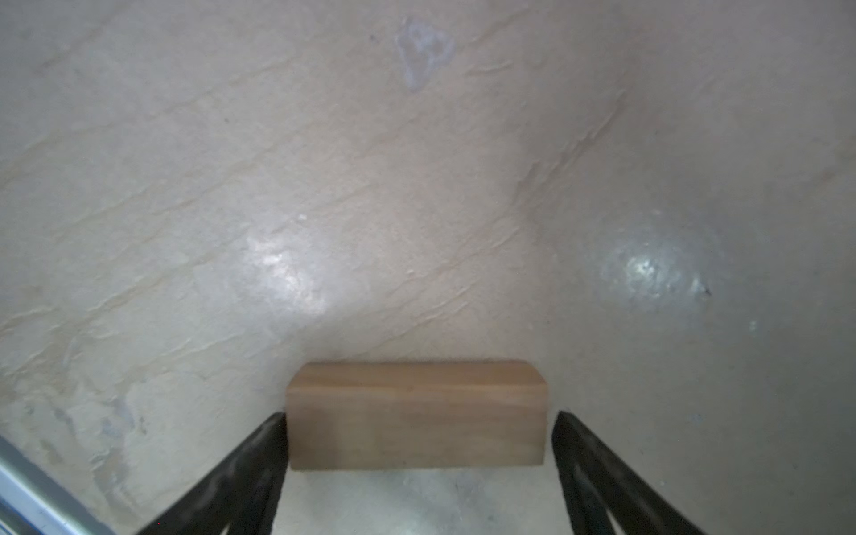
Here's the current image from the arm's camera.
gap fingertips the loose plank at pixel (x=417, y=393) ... 2 cm
